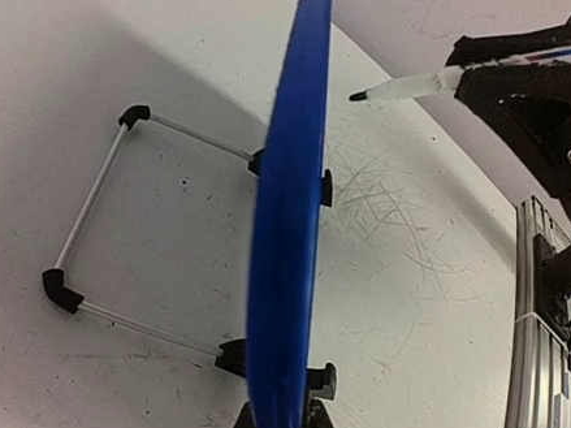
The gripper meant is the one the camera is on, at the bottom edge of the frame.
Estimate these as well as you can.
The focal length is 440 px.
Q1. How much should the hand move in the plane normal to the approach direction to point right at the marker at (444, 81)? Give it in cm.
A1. 5.8 centimetres to the right / 5.7 centimetres up

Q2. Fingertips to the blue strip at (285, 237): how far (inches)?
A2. 2.4 inches

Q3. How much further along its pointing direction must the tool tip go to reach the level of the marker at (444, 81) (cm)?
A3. 9.5 centimetres

